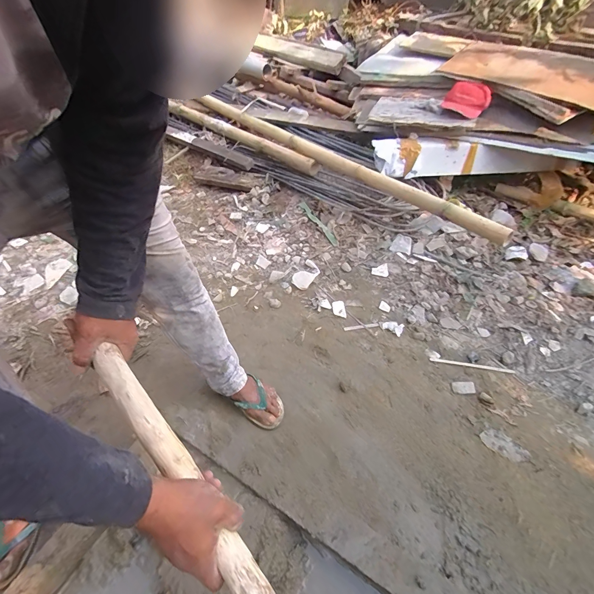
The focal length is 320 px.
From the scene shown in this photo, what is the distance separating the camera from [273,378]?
3.300 feet

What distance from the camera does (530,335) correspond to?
1098mm

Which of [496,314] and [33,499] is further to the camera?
[496,314]

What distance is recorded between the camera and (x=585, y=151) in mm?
1288

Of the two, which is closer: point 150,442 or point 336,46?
point 150,442

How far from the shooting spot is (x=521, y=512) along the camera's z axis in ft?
2.56

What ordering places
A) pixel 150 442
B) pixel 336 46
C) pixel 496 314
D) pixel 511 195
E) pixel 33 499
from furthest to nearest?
pixel 336 46 > pixel 511 195 > pixel 496 314 > pixel 150 442 > pixel 33 499

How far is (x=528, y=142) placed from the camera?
1374 mm

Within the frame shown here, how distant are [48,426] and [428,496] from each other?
848 mm

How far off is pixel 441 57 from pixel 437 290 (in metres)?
1.33

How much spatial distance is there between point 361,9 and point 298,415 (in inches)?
102.56

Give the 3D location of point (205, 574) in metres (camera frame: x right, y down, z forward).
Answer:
(-0.096, 0.292, 0.339)

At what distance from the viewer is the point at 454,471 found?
0.85 m

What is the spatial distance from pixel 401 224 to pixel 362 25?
1.55 m

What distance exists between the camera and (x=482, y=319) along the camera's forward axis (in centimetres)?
114.8

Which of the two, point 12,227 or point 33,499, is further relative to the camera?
point 12,227

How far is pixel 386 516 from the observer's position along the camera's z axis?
2.546 feet

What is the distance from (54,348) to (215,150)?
1.25 m

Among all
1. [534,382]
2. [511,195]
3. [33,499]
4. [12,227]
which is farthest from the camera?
[511,195]

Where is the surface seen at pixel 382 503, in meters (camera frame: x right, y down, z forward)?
(0.212, 0.510, 0.794)

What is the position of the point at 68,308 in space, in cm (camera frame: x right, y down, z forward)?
(-87.1, 4.3, 122.5)

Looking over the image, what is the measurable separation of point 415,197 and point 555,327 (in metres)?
0.67

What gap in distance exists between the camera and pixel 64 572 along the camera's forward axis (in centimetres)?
66.6
